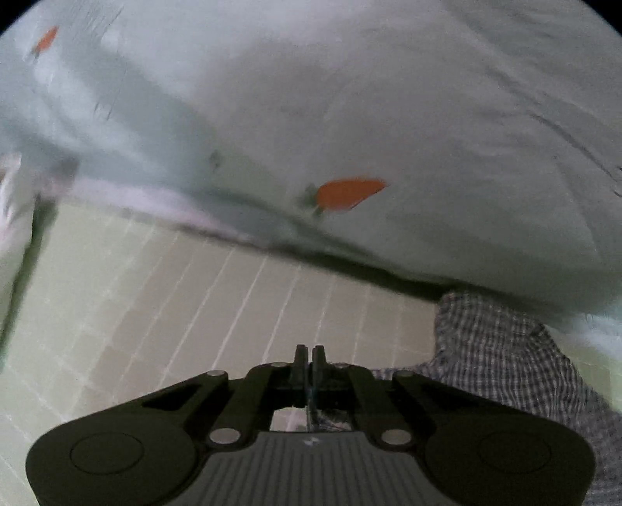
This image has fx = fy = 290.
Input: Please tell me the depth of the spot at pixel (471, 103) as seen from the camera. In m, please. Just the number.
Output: 0.161
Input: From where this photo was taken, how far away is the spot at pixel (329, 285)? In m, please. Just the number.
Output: 0.294
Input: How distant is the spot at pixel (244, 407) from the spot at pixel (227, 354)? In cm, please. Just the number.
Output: 17.7
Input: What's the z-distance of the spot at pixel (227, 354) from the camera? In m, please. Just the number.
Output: 0.235
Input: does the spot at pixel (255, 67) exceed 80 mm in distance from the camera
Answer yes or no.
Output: Yes.
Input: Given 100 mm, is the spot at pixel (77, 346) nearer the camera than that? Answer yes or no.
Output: No.
